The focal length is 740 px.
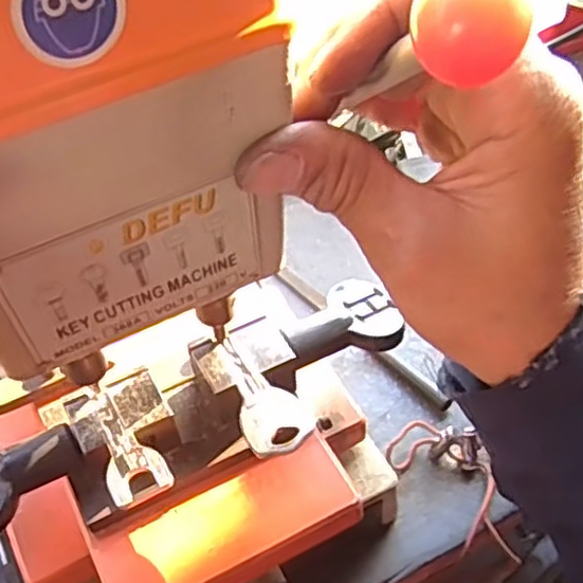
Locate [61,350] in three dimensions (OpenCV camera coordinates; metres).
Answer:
(-0.073, 0.020, 0.236)

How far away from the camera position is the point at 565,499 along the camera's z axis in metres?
0.252

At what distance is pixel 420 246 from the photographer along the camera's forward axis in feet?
0.683

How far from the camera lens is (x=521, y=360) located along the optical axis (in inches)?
8.95

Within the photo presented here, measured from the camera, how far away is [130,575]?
27.1cm

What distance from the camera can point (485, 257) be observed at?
8.20 inches

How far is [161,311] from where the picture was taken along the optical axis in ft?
0.812

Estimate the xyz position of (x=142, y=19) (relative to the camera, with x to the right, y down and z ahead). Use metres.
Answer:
(-0.033, -0.059, 0.175)

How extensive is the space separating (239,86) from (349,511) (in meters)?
0.172

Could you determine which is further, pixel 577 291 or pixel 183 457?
pixel 183 457

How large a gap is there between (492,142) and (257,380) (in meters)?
0.132

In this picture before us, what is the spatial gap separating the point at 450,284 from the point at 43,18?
0.121m

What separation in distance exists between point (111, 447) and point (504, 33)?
0.620 feet

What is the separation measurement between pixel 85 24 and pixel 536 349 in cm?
15.1

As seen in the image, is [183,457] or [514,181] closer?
[514,181]

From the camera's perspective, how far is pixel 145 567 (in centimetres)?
27.3

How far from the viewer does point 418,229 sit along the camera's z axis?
0.209m

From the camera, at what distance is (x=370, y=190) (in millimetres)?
215

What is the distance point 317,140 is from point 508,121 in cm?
5.1

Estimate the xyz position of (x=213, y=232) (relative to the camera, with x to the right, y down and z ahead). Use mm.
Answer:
(-24, -17, 235)
